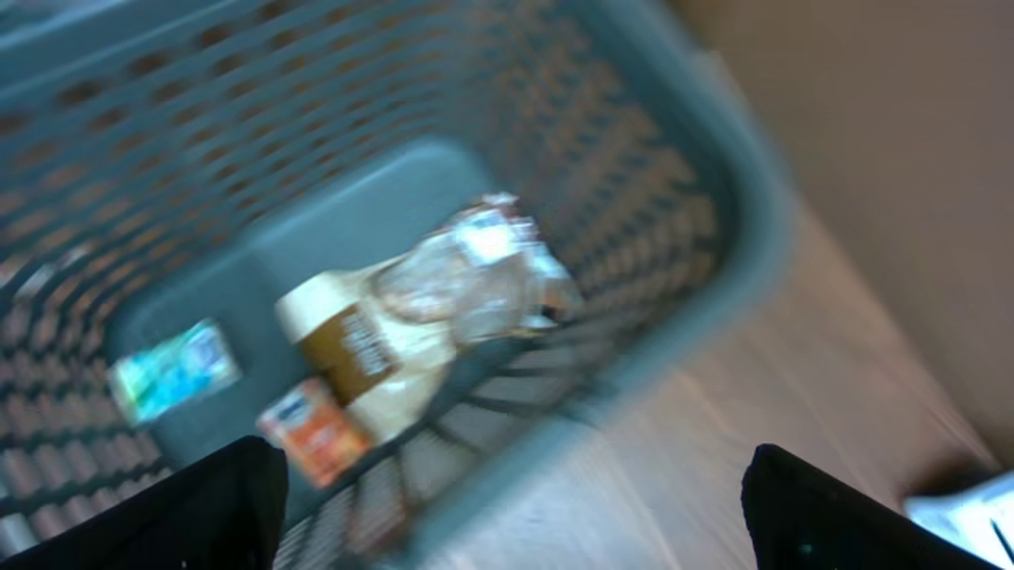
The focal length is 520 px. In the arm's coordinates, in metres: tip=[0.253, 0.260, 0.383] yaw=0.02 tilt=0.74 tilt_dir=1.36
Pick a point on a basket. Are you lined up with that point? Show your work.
Basket: pixel (247, 140)
Where the gripper would land if lowered vertically: (418, 433)
Offset right in the image ≈ -0.135 m
Offset up in the image ≈ 0.200 m
Image right, in the arm's axes = (cos(yaw), sin(yaw)) = (cos(0.02), sin(0.02)) = (1.000, 0.020)
Image up, in the arm's axes = (-sin(yaw), cos(yaw)) = (-0.020, 1.000)
Move = offset right · image right + offset up · image up = -0.135 · (1.000, 0.020) + 0.200 · (-0.020, 1.000) = (-0.139, 0.197) m
New position = tip + move = (0.253, 0.260) + (-0.139, 0.197) = (0.114, 0.457) m
Length of the move = √((-0.139)² + 0.197²) = 0.241 m
Lined up (within 0.02 m)? 0.241 ≥ 0.02, so no
